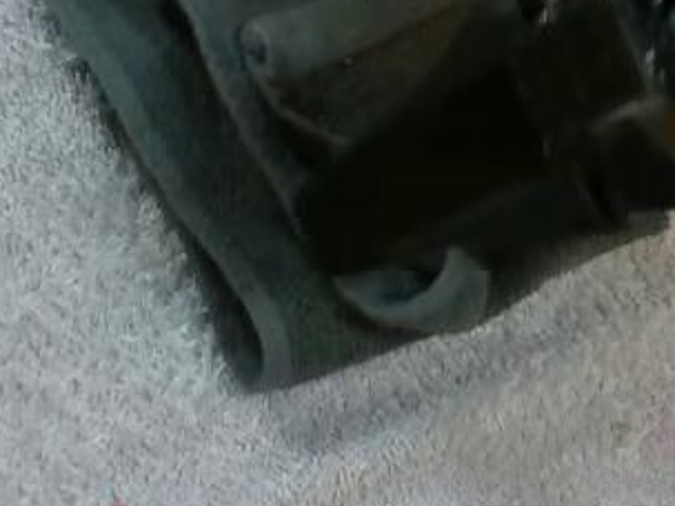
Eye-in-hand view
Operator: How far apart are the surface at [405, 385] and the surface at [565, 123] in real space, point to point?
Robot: About 5in.
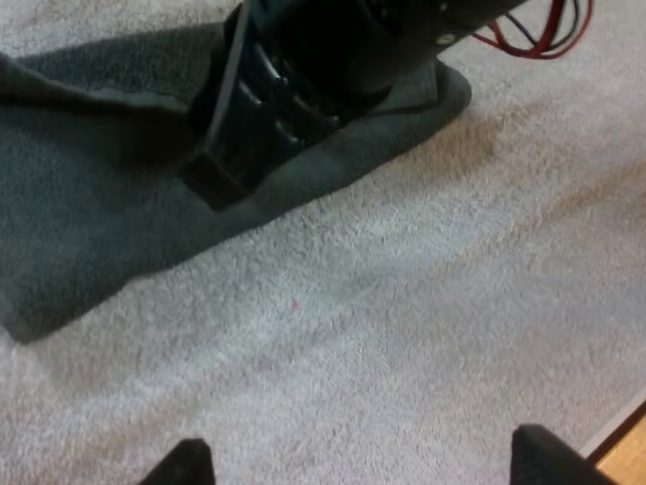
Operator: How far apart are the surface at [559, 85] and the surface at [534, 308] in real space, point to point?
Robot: About 6in.
